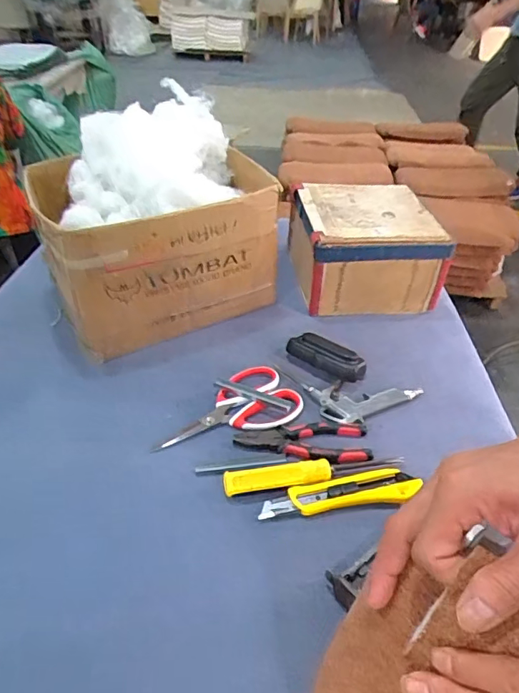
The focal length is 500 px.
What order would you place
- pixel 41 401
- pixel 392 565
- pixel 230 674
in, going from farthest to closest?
pixel 41 401
pixel 230 674
pixel 392 565

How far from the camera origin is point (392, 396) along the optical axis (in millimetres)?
651

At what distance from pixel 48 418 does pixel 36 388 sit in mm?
60

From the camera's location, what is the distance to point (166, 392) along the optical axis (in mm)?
649

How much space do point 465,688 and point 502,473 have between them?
0.362 feet

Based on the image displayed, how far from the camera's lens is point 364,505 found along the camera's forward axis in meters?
0.522

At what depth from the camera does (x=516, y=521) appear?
260 mm

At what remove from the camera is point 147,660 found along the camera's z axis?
412mm

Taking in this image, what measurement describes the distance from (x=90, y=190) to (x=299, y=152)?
1987 mm

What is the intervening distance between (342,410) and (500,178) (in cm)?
177.7

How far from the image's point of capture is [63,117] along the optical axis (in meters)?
2.105

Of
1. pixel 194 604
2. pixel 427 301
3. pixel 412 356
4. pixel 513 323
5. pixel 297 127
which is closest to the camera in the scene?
pixel 194 604

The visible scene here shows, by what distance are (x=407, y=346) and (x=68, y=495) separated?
1.632 feet

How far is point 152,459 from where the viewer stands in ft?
1.852

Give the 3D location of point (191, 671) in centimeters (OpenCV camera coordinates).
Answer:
(-5.5, 26.2, 40.8)

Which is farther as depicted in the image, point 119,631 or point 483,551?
point 119,631

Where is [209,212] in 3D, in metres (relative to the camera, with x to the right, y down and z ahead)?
(-0.062, -0.169, 0.635)

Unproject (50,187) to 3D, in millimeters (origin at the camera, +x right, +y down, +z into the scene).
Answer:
(-323, -246, 779)

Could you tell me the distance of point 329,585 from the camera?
1.519 ft

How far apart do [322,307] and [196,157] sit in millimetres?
294

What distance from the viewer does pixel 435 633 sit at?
28.1cm

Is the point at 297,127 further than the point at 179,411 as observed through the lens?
Yes

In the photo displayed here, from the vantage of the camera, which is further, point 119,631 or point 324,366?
point 324,366
